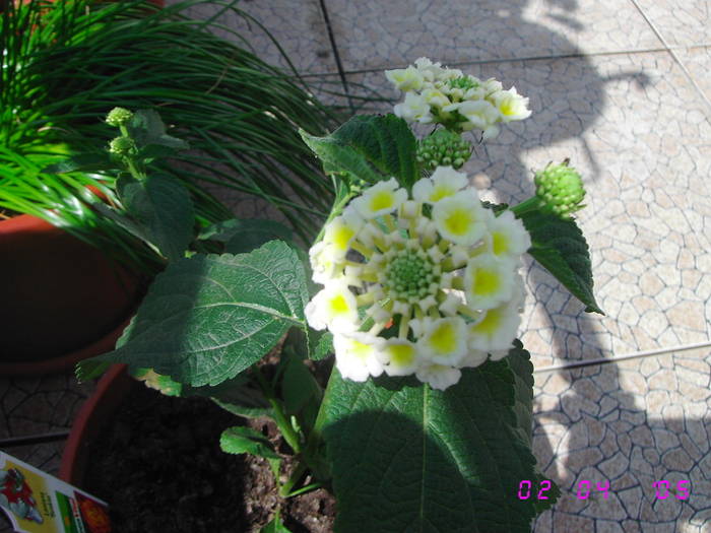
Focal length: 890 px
The width of the white lantana flower cluster at column 419, row 280 is 4.4cm.
Measured point to point, the green leaf at column 213, row 316 and the white lantana flower cluster at column 419, row 280 are 4.7cm apart.
The camera's distance to the green leaf at column 213, row 316 comes out to 18.9cm.
